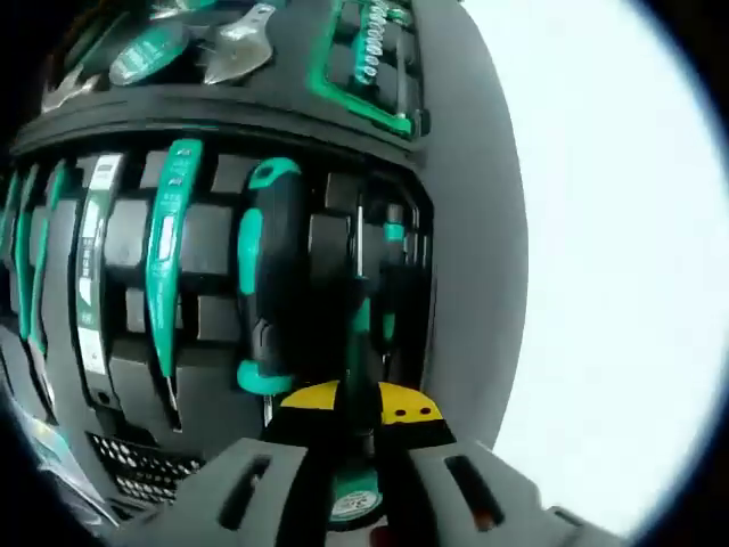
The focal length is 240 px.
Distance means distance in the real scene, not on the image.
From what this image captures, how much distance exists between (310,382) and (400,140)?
5.52 inches

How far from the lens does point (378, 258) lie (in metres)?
0.126

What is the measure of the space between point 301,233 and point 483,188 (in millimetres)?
189

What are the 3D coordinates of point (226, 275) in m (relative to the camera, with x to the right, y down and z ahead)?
(-0.057, 0.001, 0.089)

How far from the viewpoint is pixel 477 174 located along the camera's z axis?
200mm

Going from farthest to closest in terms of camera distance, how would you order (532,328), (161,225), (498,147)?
(532,328) → (498,147) → (161,225)

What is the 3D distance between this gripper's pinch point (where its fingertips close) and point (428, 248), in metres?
0.076

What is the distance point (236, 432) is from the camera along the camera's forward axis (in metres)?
0.086

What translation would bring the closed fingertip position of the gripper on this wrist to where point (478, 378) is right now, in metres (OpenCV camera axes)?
(0.110, 0.054, 0.084)

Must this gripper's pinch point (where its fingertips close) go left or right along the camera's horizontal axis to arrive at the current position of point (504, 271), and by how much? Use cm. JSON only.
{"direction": "right", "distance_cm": 14.1}

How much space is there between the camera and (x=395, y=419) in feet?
0.237

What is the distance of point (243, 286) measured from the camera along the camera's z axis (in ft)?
0.300

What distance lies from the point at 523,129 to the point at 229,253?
0.434 meters

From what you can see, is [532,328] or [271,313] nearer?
[271,313]

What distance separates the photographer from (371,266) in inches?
4.87

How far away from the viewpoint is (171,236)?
0.076 m

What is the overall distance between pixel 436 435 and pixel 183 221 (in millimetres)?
125

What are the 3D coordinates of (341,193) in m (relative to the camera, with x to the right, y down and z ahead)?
(-0.011, -0.040, 0.116)

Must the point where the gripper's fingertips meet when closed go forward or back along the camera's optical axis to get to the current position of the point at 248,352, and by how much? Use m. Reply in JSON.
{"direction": "back", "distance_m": 0.037}

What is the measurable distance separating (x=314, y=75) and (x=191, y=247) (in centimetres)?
11.2

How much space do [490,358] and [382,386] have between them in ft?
0.606

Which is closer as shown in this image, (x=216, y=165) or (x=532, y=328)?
(x=216, y=165)

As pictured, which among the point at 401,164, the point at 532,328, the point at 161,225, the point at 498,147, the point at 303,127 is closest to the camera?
the point at 161,225

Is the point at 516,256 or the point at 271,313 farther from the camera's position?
the point at 516,256

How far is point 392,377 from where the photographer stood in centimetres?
13.1

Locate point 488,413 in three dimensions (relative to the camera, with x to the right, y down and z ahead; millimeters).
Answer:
(158, 175, 235)

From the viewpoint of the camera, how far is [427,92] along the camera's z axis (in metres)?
0.141
